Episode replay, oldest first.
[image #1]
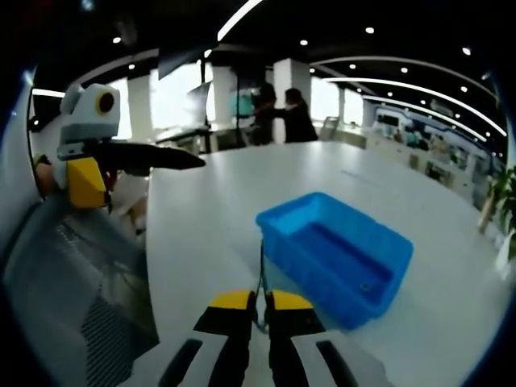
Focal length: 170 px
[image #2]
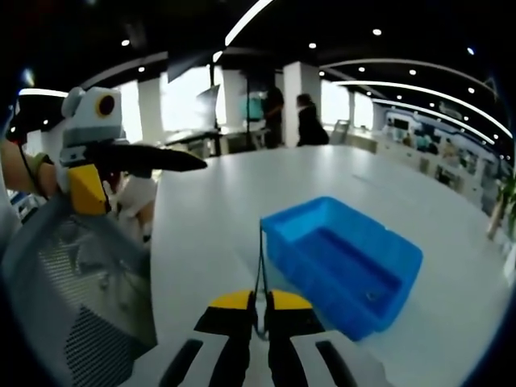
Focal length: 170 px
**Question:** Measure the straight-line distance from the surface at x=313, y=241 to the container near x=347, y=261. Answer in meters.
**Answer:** approx 0.057 m

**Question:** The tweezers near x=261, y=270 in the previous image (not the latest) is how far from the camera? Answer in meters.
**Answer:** That's 0.193 m.

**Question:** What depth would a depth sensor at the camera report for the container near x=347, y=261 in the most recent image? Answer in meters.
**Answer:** Its depth is about 0.194 m.

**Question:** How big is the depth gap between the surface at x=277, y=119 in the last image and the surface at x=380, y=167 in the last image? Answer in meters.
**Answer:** That's about 1.561 m.

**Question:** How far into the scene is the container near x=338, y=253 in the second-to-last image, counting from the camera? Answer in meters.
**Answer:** 0.208 m.

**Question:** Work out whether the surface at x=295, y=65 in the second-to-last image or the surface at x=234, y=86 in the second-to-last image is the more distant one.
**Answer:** The surface at x=295, y=65 in the second-to-last image is further.

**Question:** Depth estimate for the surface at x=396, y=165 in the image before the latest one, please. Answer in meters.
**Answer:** Roughly 0.660 m from the viewpoint.

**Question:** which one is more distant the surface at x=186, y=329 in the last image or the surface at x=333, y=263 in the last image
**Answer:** The surface at x=333, y=263 in the last image is further away.

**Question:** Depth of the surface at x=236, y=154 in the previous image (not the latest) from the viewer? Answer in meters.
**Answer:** Approximately 0.692 m.

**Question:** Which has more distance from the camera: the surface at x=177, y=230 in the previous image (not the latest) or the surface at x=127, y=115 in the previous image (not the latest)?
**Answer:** The surface at x=127, y=115 in the previous image (not the latest) is the more distant one.

